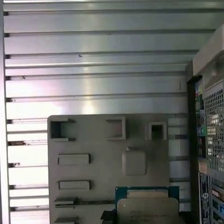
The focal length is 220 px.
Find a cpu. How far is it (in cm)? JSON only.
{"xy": [147, 222], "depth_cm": 14.5}
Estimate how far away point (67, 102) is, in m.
0.400
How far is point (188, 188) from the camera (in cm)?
40.9
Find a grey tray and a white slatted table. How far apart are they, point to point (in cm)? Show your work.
Grey tray: at (101, 143), depth ~ 39.6 cm
White slatted table: at (97, 66), depth ~ 40.4 cm
Difference in the image plane ~ 14.2 cm
Depth difference = 40.4 - 39.6 = 0.8 cm
Total distance = sqrt(difference in the image plane**2 + depth difference**2) = sqrt(14.2**2 + 0.8**2) = 14.2 cm
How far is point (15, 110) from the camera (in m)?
0.397
